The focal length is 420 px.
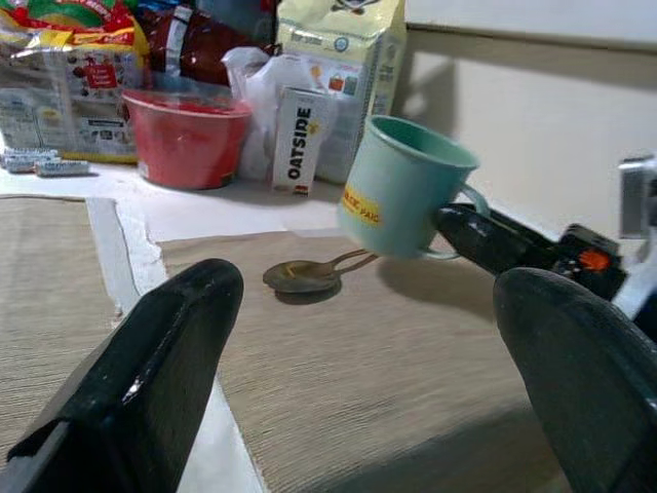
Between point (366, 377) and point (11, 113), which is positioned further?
point (11, 113)

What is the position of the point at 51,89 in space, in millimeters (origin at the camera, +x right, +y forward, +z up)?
(-291, 423, 160)

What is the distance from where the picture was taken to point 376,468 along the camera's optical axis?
189 millimetres

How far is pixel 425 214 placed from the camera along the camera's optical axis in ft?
0.94

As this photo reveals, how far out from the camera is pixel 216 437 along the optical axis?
7.24 inches

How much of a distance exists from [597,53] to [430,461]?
1.244 ft

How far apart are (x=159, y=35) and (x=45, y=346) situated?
421 millimetres

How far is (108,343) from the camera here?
66mm

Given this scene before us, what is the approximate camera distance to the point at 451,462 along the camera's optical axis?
0.22m

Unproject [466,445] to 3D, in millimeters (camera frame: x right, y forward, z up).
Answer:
(73, 224, -110)

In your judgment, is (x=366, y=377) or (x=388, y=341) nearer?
(x=366, y=377)

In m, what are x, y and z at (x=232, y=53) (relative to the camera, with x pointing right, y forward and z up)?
(-0.111, 0.452, 0.209)

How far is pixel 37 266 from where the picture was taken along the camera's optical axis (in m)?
0.27

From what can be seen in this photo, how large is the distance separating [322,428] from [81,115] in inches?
16.73

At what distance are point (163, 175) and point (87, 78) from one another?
0.13 meters

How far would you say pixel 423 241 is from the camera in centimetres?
30.3

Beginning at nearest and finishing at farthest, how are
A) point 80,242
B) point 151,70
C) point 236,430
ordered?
point 236,430 → point 80,242 → point 151,70

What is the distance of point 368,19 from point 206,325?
49.6 centimetres

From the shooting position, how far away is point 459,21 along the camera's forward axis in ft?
1.52

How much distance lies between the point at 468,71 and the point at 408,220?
1.012ft

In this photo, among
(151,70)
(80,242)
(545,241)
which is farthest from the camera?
(151,70)

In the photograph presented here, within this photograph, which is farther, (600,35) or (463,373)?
(600,35)

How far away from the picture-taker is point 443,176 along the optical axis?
26.8 centimetres
